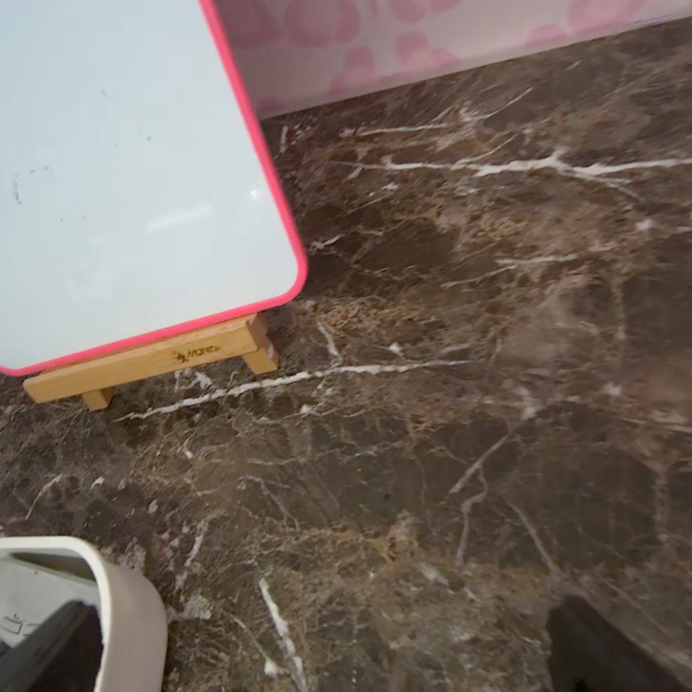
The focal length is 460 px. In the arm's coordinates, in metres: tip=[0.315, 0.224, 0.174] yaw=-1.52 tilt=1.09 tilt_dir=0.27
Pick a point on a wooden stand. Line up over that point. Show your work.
Wooden stand: at (89, 380)
Where the gripper would land: (449, 665)
Gap right in the picture: about -0.223 m
Gap up in the picture: about 0.164 m
Picture right, in the arm's axes = (cos(yaw), sin(yaw)) = (cos(-1.52), sin(-1.52)) = (0.051, -0.999)
Picture up, in the arm's axes = (-sin(yaw), cos(yaw)) = (0.999, 0.051)
Move = gap right * picture right + gap up * picture up = -0.223 * (0.051, -0.999) + 0.164 * (0.999, 0.051) = (0.152, 0.231) m
New position = tip + move = (0.315, 0.224) + (0.152, 0.231) = (0.467, 0.455) m
Distance to move = sqrt(0.152^2 + 0.231^2) = 0.277 m
Lined up to begin with (within 0.02 m)? 0.277 >= 0.02, so no
